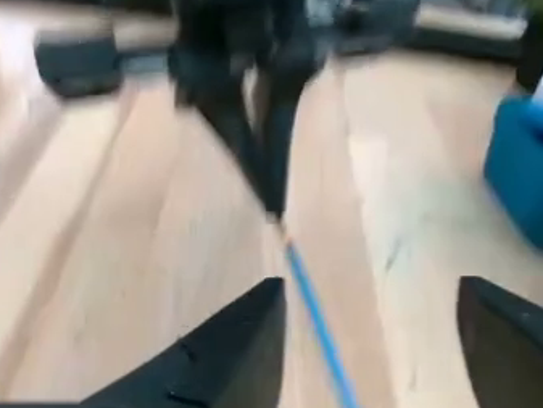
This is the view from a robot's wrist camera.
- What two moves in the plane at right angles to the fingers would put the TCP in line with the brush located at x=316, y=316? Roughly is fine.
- Left by 1 centimeter, down by 11 centimeters
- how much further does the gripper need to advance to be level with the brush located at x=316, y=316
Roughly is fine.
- 17 centimeters
